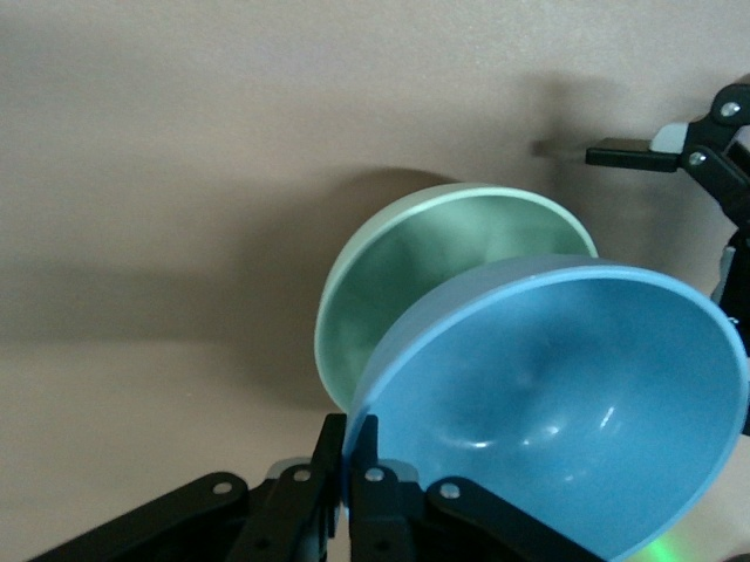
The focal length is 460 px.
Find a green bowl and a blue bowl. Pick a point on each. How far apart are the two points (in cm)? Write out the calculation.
Green bowl: pixel (443, 231), depth ~ 22.1 cm
Blue bowl: pixel (574, 383), depth ~ 18.8 cm
Gap across the image ~ 8.4 cm
Depth gap = 22.1 - 18.8 = 3.3 cm
Straight-line distance = sqrt(gap across the image**2 + depth gap**2) = sqrt(8.4**2 + 3.3**2) = 9.0 cm
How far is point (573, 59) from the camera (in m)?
0.209
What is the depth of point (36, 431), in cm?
24.4
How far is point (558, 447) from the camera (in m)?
0.191
